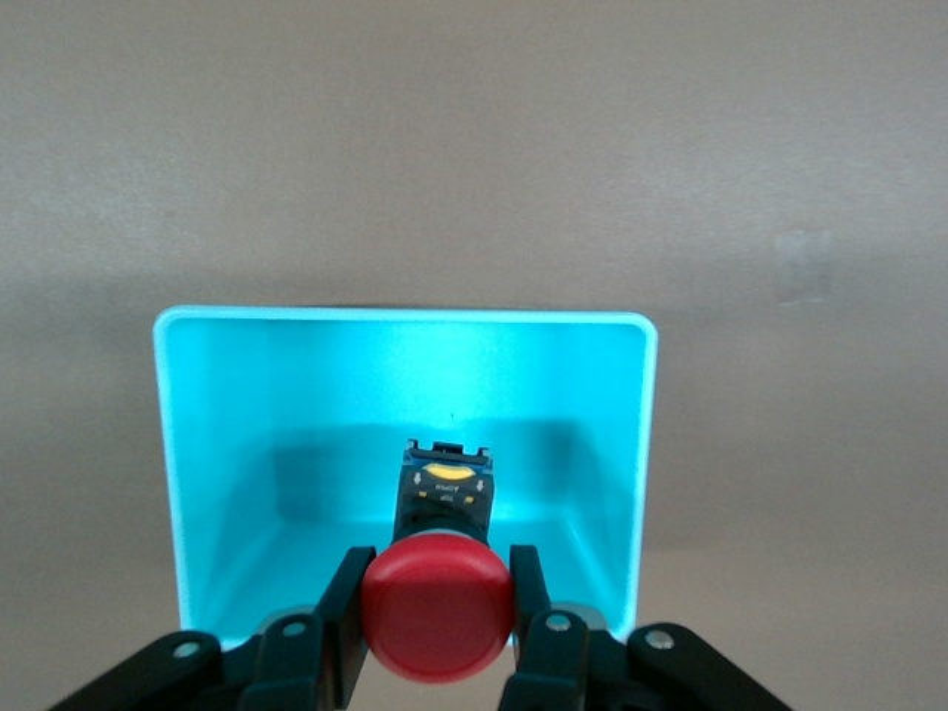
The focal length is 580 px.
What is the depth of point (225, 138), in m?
0.217
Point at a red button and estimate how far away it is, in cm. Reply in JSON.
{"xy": [439, 591], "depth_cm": 13.4}
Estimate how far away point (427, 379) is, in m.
0.239
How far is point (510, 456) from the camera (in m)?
0.248
